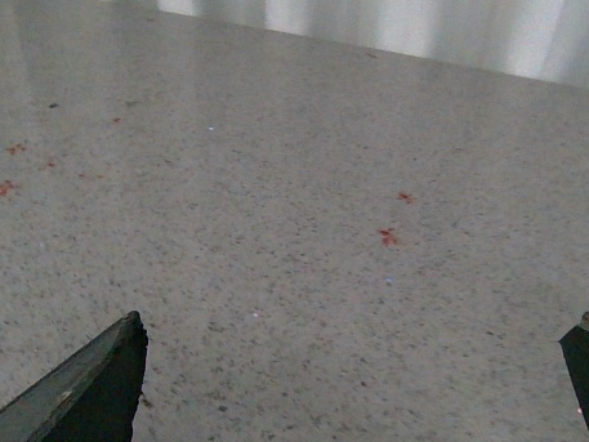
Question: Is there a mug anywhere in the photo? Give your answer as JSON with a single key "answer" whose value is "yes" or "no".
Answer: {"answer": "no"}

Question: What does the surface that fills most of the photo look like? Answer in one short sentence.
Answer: It is a flat grey surface with small speckles and a few reddish marks.

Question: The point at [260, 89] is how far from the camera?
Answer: Roughly 0.515 metres

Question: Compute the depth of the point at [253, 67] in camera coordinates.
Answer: Roughly 0.570 metres

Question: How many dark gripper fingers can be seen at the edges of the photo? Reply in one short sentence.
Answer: Two dark gripper fingers can be seen.

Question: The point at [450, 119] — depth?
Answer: Roughly 0.472 metres

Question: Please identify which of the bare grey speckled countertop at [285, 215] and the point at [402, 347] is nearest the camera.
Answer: The point at [402, 347]

